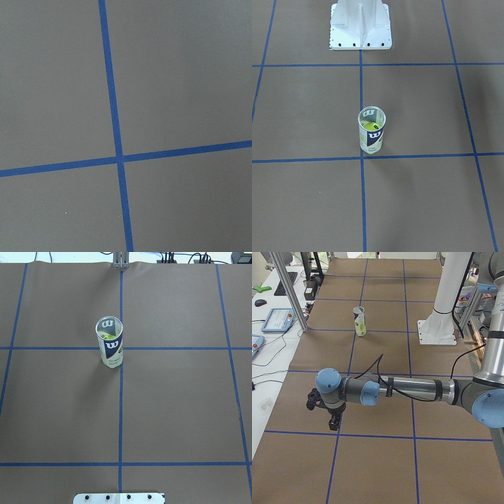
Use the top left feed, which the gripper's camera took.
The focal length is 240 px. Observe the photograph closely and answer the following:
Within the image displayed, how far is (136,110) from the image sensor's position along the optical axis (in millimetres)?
365

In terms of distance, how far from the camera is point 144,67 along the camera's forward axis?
367mm

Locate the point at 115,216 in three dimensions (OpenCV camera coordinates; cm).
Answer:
(-1.5, 13.4, 35.9)

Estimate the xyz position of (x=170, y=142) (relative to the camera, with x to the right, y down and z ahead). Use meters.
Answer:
(0.067, 0.025, 0.365)

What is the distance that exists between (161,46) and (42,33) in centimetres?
17.9

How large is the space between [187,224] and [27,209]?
0.235m

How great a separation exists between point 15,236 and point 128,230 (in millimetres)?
166

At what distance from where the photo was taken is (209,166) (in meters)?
0.365

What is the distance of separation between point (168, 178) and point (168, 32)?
0.219 meters

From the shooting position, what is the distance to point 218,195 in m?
0.364

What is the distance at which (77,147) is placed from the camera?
14.20 inches

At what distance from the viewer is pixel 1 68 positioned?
36.1 cm

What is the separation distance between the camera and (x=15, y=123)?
1.179 ft

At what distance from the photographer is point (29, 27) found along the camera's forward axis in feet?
1.196

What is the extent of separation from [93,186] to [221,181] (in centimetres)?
19.0

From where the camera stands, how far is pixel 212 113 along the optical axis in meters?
0.368

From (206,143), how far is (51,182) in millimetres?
238

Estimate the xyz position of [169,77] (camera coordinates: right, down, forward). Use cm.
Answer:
(6.6, -7.3, 36.8)
